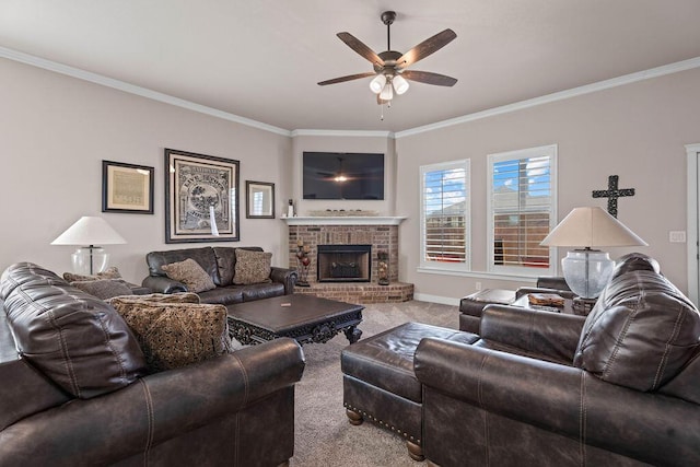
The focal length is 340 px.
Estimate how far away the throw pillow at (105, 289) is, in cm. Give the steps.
Edge pixels: (70, 283), (133, 293)
True size ~ 39.2 cm
Apparent size = sqrt((133 - 70)**2 + (293 - 283)**2) = 64 px
Depth = focal length * true size / apparent size = 340 * 39.2 / 64 = 208.3 cm
